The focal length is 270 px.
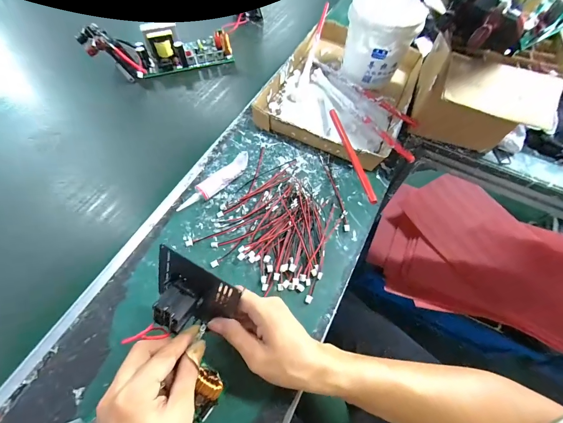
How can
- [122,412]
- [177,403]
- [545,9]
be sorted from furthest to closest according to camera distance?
[545,9] → [177,403] → [122,412]

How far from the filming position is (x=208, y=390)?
26.0cm

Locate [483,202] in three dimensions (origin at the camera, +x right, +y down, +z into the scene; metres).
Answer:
(0.639, -0.027, 0.847)

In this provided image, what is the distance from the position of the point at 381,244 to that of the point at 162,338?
82.7 centimetres

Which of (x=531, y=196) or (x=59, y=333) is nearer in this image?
(x=59, y=333)

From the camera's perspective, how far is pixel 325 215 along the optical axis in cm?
38.8

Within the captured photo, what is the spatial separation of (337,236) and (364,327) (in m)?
0.26

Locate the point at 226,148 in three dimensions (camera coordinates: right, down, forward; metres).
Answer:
(-0.093, -0.106, 0.450)

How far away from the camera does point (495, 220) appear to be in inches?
33.43

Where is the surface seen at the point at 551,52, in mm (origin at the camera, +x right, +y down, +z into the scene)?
(399, -235, 395)

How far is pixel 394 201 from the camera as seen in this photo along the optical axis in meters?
0.94

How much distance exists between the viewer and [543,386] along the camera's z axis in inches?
35.07

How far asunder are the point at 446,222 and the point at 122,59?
975 mm

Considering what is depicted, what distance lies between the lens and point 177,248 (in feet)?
1.20

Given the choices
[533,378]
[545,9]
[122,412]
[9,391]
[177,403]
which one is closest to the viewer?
[122,412]

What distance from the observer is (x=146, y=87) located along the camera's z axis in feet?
1.83

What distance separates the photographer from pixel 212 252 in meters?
0.36

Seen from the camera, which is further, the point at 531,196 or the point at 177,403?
the point at 531,196

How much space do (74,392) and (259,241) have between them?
0.26 m

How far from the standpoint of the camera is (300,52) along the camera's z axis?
1.859ft

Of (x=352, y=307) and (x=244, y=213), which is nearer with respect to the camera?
(x=244, y=213)

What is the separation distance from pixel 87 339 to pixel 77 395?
0.180 ft

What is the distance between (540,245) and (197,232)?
1051 millimetres
